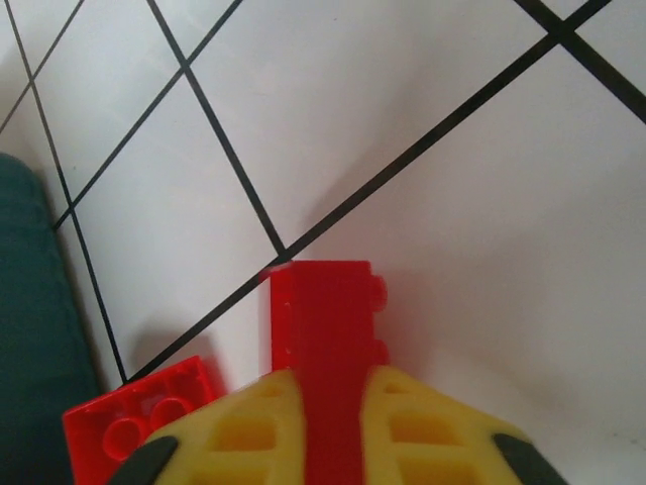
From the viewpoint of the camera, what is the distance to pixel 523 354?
97mm

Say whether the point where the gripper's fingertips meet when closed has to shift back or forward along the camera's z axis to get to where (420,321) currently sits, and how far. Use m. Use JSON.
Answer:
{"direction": "forward", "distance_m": 0.018}

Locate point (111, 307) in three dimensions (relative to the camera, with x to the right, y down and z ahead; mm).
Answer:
(-97, 28, 183)

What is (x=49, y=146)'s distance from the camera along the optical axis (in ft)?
0.737

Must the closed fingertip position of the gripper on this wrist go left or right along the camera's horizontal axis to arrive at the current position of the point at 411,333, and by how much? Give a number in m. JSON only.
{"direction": "right", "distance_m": 0.023}

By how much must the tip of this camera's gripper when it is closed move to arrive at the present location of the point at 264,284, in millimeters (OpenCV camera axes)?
(-22, -21, 46)

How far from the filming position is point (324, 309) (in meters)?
0.091

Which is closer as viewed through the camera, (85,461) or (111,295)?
(85,461)

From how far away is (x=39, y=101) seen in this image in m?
0.235

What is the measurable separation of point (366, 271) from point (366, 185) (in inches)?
1.46

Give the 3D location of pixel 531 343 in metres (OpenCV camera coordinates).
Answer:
(0.051, 0.023, 0.097)

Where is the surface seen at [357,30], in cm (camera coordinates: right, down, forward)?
(1.1, -7.0, 12.9)

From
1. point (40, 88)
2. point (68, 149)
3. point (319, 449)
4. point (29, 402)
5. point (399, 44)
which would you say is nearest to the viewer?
point (319, 449)

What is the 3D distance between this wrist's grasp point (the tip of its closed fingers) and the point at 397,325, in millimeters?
31

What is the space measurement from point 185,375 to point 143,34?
15.8cm

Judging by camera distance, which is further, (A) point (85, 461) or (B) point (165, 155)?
(B) point (165, 155)

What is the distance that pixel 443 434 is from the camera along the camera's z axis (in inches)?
2.69

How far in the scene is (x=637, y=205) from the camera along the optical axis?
0.290 ft

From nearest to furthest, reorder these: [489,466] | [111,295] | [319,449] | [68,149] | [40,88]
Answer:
1. [489,466]
2. [319,449]
3. [111,295]
4. [68,149]
5. [40,88]

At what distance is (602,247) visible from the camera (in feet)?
0.299

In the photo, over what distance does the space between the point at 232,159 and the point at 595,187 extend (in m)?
0.117

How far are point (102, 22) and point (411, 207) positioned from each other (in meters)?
0.199

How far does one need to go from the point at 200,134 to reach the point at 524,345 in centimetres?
13.8

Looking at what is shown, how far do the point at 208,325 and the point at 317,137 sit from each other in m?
0.080

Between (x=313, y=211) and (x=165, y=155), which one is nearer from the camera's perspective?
(x=313, y=211)

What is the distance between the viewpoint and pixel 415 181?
0.115m

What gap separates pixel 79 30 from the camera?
0.219 metres
